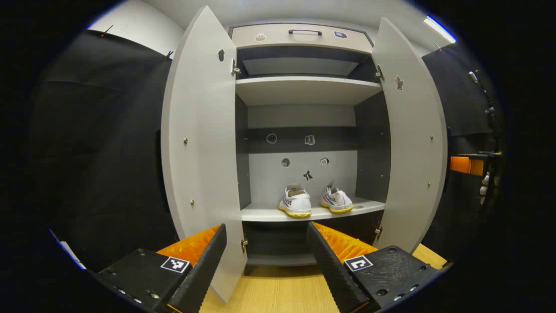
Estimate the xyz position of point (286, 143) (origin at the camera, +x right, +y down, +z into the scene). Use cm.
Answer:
(3.3, -6.0, 63.9)

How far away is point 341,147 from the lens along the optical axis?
0.64 metres

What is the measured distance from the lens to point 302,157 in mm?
644

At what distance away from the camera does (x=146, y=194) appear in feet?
2.18

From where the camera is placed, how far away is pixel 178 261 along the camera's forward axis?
0.06 metres

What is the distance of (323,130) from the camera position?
2.087 feet

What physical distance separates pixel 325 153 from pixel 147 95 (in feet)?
3.55

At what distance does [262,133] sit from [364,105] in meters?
0.43

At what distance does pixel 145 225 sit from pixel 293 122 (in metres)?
1.05

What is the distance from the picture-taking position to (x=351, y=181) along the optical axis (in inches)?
25.44

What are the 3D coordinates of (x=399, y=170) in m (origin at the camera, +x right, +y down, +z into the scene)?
(0.333, 0.042, 0.343)

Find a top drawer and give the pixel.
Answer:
(301, 35)

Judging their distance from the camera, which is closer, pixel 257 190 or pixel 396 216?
pixel 396 216

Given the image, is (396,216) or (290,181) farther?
(290,181)

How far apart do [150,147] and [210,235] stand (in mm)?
913

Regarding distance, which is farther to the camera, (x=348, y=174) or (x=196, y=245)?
(x=348, y=174)

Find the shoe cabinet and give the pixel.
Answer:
[304,90]

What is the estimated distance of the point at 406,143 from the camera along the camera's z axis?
0.31 m

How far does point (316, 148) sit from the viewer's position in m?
0.64
